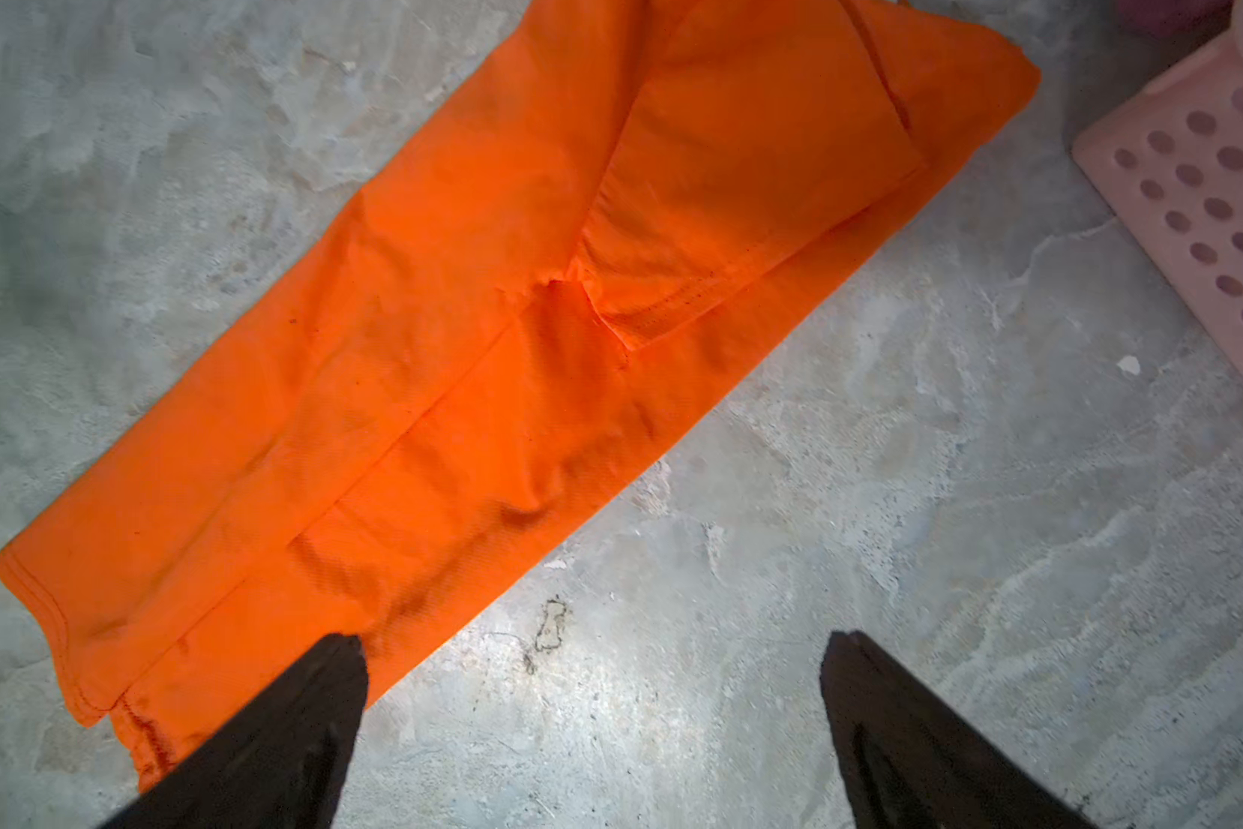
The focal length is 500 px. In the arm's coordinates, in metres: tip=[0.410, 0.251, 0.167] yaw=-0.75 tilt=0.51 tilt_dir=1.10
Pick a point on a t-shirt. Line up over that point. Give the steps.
T-shirt: pixel (475, 357)
Spot straight below the gripper: (633, 489)
Error right in the picture ≈ -0.081 m
Error up in the picture ≈ 0.062 m
Picture right, in the arm's axes = (cos(yaw), sin(yaw)) = (cos(-0.75), sin(-0.75)) = (0.732, -0.682)
Picture up, in the arm's axes = (-sin(yaw), cos(yaw)) = (0.682, 0.732)
Move = error right × picture right + error up × picture up = -0.081 × (0.732, -0.682) + 0.062 × (0.682, 0.732) = (-0.017, 0.101) m
New position = tip + move = (0.410, 0.251) + (-0.017, 0.101) = (0.393, 0.352) m
Length of the move = √((-0.017)² + 0.101²) = 0.102 m
Lined up already (within 0.02 m)? 0.102 ≥ 0.02, so no
